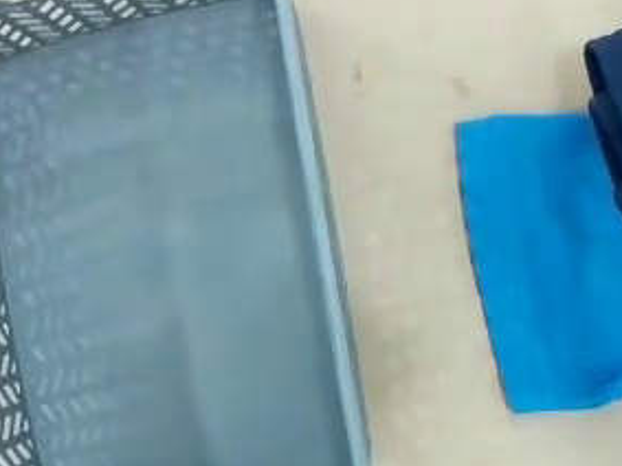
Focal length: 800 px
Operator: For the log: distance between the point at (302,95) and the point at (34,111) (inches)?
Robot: 8.6
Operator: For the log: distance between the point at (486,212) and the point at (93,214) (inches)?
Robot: 8.8
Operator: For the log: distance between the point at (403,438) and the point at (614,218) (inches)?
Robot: 6.6
